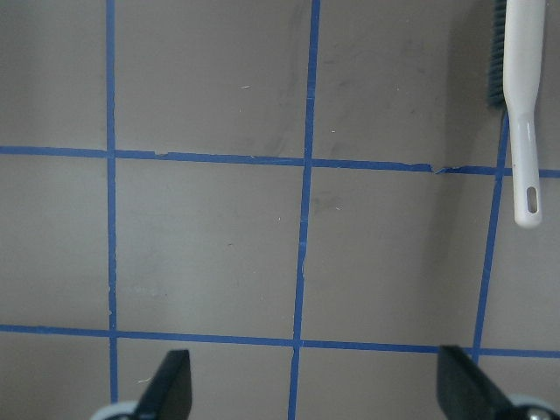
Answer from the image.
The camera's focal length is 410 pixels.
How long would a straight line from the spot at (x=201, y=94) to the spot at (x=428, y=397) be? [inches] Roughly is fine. 20 inches
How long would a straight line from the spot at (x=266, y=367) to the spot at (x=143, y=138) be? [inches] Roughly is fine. 13 inches
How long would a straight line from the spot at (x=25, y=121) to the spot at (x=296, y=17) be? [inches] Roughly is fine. 14 inches
